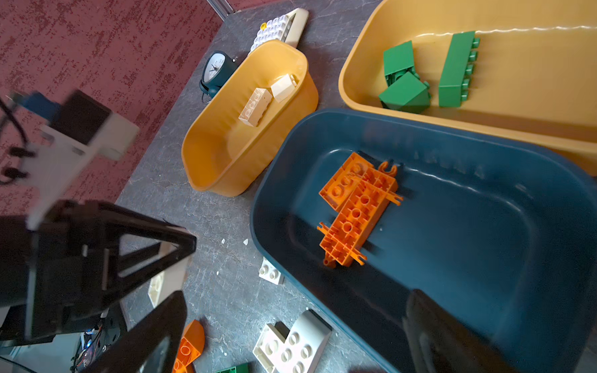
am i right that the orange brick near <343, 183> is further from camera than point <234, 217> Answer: Nope.
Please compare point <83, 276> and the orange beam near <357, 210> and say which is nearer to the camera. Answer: point <83, 276>
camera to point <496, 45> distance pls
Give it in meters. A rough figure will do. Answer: 0.24
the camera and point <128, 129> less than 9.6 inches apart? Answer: Yep.
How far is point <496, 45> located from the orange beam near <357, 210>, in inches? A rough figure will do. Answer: 9
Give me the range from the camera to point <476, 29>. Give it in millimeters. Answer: 252
